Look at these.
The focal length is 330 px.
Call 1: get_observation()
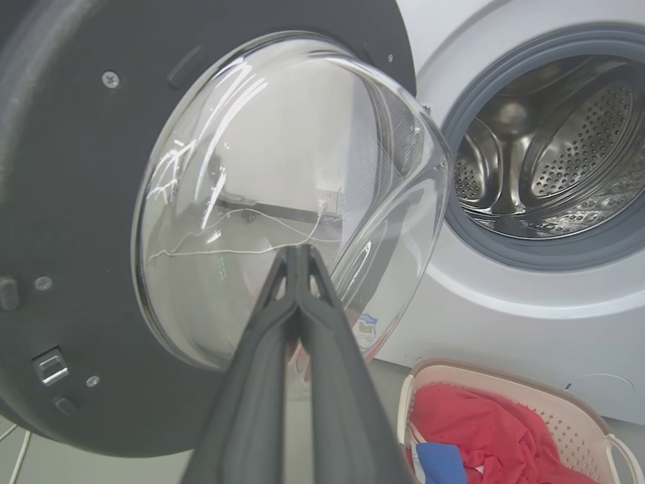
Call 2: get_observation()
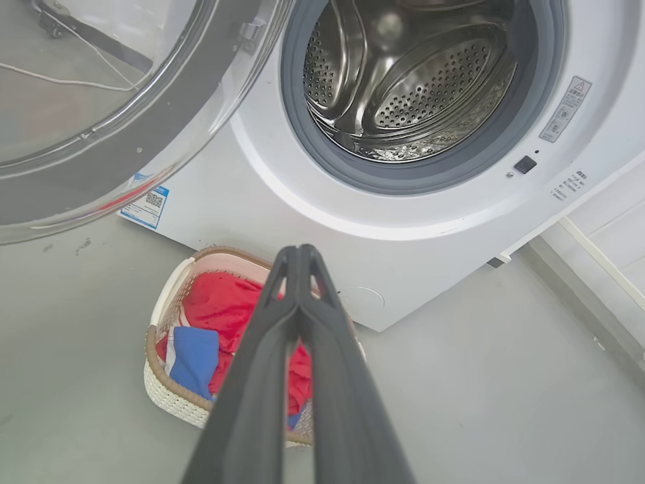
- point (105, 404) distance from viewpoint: 0.438 meters
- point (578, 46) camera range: 0.366 meters
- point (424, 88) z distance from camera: 0.765 meters
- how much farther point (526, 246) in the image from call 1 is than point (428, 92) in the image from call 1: 0.091 meters
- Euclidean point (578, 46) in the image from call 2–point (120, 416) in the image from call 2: 0.736 meters
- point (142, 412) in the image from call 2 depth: 0.455 meters
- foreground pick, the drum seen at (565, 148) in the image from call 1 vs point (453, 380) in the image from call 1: point (453, 380) in the image from call 1
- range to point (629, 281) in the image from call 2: 1.697 meters
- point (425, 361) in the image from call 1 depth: 0.573 meters
